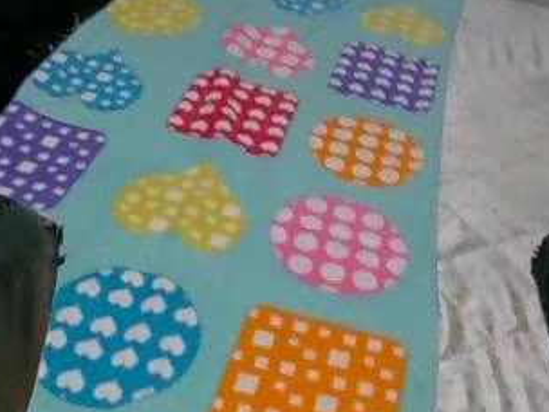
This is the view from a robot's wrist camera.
Comparing point 145,367 and point 228,73, the more distant object is point 228,73.
Point 495,60 is farther from the camera than point 163,300 by 17.3in.
The straight-line distance between point 145,367 and point 163,300 is 2.7in.
In this photo, of point 27,84 and point 432,333, the more distant one is point 27,84.
The depth of point 143,96 is 32.6in.
The distance from point 143,96 to point 495,60 is 20.1in.
